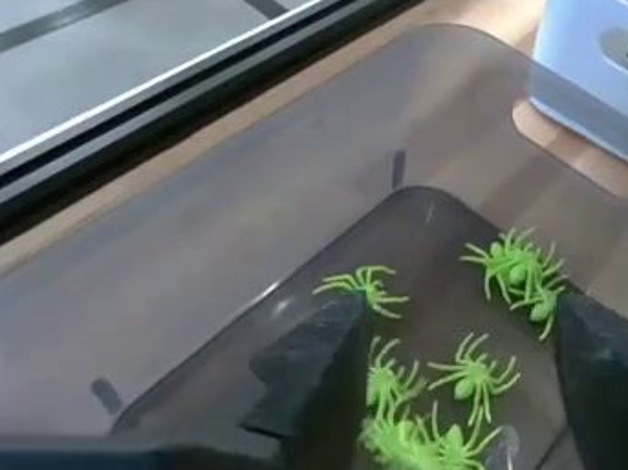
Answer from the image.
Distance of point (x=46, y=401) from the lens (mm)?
182 millimetres.
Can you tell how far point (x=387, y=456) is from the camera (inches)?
7.9 inches.
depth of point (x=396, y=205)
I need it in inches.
10.5 inches.
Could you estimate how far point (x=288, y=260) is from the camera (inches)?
9.9 inches.
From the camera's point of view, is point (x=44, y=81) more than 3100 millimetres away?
No.
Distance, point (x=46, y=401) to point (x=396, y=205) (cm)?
15.2 centimetres.
